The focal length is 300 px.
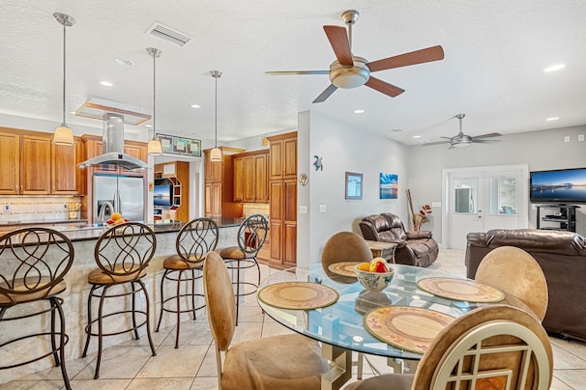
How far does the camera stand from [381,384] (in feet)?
4.33

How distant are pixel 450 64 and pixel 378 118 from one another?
2.14 m

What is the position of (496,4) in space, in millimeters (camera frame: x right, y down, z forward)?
(1432, -1342, 2098)

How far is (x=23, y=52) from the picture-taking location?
2829 millimetres

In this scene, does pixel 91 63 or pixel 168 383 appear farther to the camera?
pixel 91 63

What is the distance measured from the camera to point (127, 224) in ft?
7.75

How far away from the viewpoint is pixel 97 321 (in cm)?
251

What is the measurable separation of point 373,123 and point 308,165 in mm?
1723

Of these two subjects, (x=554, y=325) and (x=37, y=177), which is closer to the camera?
(x=554, y=325)

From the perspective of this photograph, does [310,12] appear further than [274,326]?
No

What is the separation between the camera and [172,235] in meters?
3.02

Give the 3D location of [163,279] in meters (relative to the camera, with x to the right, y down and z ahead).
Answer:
(-1.28, 0.84, 2.93)

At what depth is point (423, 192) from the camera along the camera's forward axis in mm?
7646

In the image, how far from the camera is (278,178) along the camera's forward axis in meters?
5.44

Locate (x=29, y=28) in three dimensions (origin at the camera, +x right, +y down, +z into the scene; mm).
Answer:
(-2131, -1348, 2411)

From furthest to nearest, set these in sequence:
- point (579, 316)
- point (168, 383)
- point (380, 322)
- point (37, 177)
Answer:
point (37, 177)
point (579, 316)
point (168, 383)
point (380, 322)

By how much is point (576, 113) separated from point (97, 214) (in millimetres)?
8126

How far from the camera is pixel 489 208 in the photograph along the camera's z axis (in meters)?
6.75

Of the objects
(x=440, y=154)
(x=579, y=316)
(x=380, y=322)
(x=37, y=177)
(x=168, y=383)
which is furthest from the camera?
(x=440, y=154)

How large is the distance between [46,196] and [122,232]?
3.73m

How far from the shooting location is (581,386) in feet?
6.80

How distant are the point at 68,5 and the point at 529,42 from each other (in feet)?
12.2

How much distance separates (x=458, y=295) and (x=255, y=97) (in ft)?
11.2
